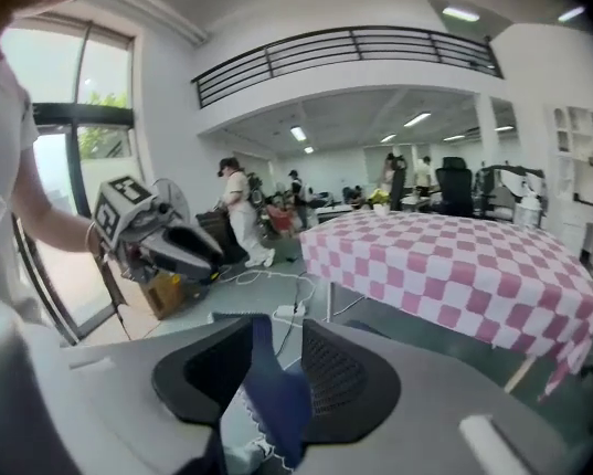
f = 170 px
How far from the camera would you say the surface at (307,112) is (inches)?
It's roughly 127.1 inches from the lens.
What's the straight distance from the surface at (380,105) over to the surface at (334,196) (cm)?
It comes to 414.0 centimeters.
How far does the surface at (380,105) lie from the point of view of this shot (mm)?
It's roughly 3006 millimeters from the lens.
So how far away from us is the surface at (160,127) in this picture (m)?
1.780 meters from the camera.
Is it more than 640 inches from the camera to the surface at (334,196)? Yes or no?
no
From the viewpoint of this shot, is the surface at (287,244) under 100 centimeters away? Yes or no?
no
